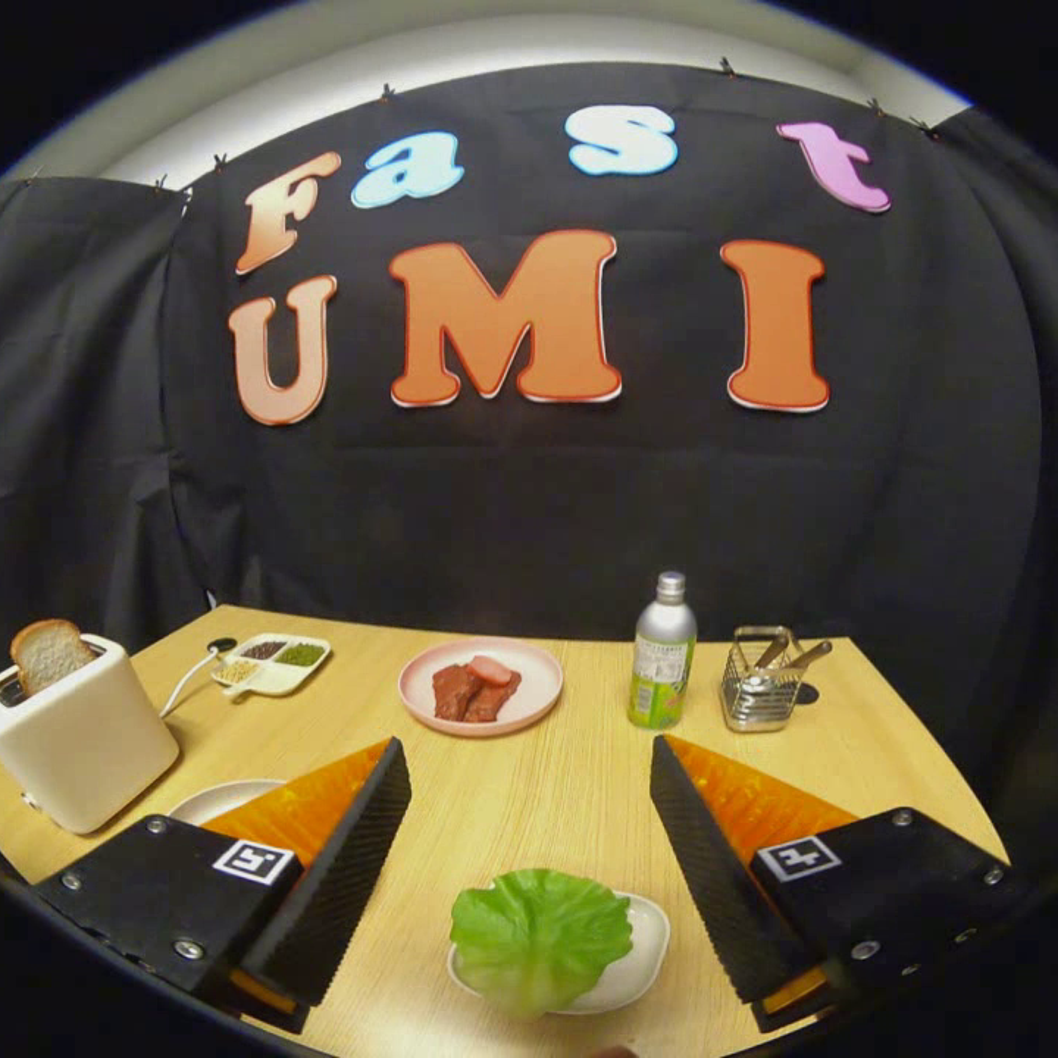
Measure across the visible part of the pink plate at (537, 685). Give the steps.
Actual size ≈ 20.2 cm
Edges: (400, 692), (562, 682)
Size in pixels = √((562 - 400)² + (692 - 682)²) = 162 px
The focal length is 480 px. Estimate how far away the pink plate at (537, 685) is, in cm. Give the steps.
Distance = focal length × actual size / size in pixels = 480 × 20.2 / 162 = 59.9 cm
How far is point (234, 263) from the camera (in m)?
0.768
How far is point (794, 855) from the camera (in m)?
0.062
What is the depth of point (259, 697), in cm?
54.4
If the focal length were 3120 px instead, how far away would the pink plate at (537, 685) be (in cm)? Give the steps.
Distance = focal length × actual size / size in pixels = 3120 × 20.2 / 162 = 389.0 cm
